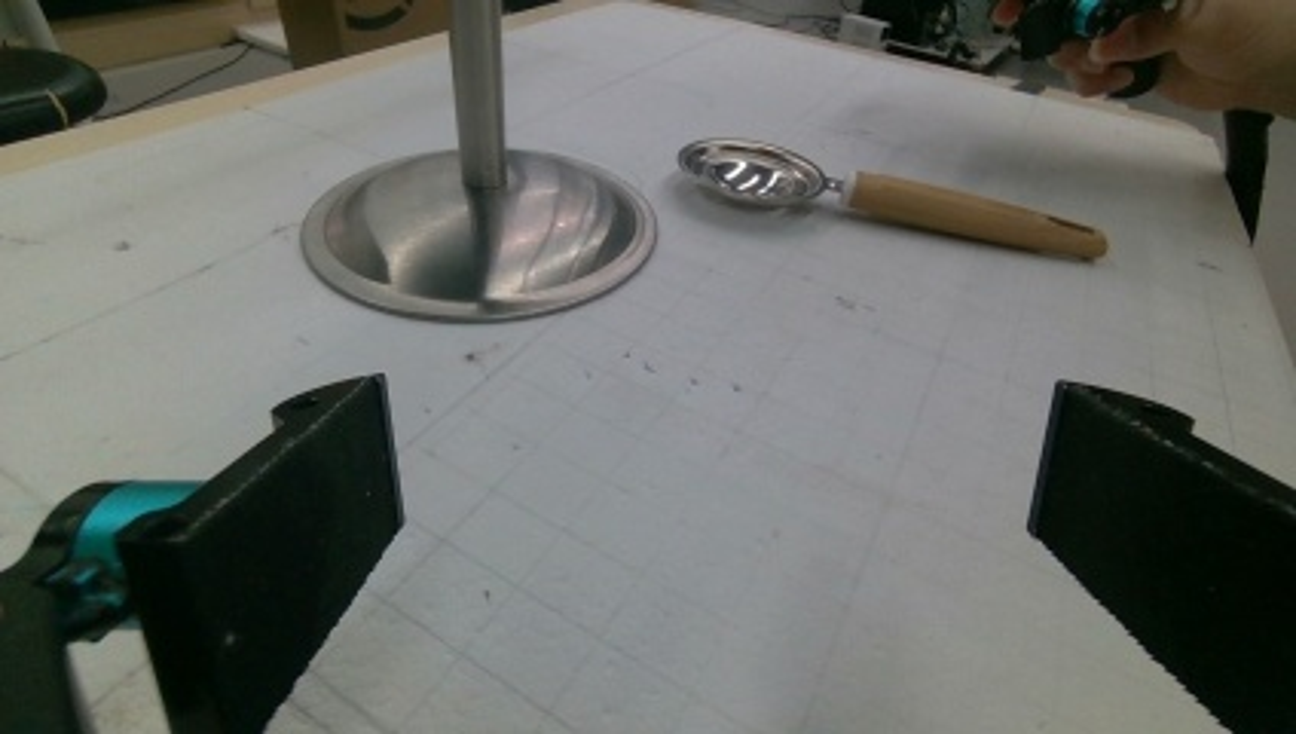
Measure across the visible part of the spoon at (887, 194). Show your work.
True size: about 20.2 cm
Edge pixels: (679, 160), (1098, 230)
Size in the image = sqrt((1098 - 679)^2 + (230 - 160)^2) = 425 px
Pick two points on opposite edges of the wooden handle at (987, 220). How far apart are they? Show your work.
True size: about 12.1 cm
Edge pixels: (852, 189), (1105, 248)
Size in the image = sqrt((1105 - 852)^2 + (248 - 189)^2) = 260 px
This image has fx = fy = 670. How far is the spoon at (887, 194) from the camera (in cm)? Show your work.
Depth = focal length * true size / size in the image = 670 * 20.2 / 425 = 31.8 cm
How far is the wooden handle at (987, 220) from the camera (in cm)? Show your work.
Depth = focal length * true size / size in the image = 670 * 12.1 / 260 = 31.2 cm
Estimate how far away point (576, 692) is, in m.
0.141
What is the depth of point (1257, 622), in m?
0.065
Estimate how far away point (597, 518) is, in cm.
17.6
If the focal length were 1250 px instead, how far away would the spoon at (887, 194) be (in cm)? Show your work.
Depth = focal length * true size / size in the image = 1250 * 20.2 / 425 = 59.4 cm
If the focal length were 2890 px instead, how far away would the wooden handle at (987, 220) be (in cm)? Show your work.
Depth = focal length * true size / size in the image = 2890 * 12.1 / 260 = 134.5 cm
